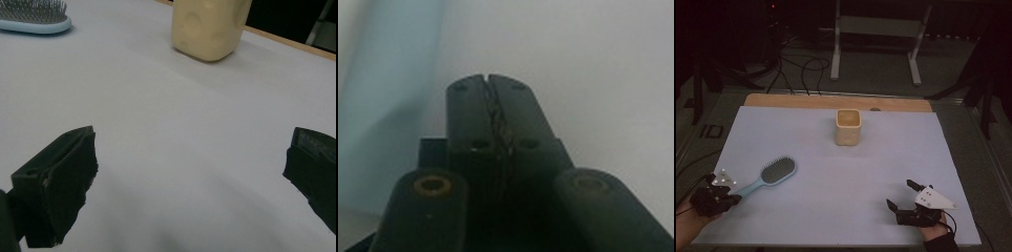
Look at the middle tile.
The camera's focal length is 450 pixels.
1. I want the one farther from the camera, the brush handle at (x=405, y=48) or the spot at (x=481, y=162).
The brush handle at (x=405, y=48)
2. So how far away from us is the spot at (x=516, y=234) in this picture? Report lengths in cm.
8.5cm
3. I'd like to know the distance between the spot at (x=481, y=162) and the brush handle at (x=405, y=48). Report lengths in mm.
70mm
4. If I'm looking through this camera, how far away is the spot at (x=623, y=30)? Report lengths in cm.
16.5cm
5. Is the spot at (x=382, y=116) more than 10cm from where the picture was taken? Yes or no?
Yes
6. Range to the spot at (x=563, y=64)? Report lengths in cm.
16.2cm
